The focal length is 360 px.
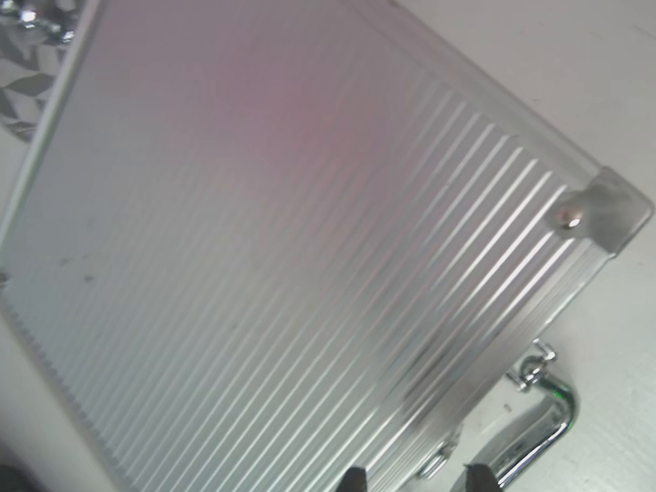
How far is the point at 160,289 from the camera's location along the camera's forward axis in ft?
0.459

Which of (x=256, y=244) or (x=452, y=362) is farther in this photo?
(x=256, y=244)

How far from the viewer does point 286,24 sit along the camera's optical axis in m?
0.116

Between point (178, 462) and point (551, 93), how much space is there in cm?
19.9

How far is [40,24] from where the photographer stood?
24.2 centimetres

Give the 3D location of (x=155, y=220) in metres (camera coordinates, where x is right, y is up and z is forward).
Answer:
(-0.060, 0.008, 0.140)

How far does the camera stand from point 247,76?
12.2 cm

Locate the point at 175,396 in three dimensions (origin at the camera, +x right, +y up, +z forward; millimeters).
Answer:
(-54, -52, 138)

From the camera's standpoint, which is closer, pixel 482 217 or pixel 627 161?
pixel 482 217

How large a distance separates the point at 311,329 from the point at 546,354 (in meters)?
0.100

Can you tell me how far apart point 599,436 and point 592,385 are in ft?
0.065

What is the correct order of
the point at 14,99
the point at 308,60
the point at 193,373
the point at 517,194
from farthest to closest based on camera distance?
the point at 14,99 > the point at 193,373 > the point at 308,60 > the point at 517,194

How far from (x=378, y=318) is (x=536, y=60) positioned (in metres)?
0.124

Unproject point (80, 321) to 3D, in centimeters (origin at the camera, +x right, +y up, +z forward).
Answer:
(-9.7, -2.9, 16.0)

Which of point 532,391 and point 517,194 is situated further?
point 532,391

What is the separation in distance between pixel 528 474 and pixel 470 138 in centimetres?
13.8

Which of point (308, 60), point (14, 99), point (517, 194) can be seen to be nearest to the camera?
point (517, 194)

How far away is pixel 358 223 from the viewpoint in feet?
0.347

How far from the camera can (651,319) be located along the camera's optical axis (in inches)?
4.79

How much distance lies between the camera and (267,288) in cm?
12.0

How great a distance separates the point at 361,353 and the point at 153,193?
0.302 ft

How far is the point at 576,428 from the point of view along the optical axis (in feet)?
0.435

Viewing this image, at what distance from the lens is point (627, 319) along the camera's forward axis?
0.126m
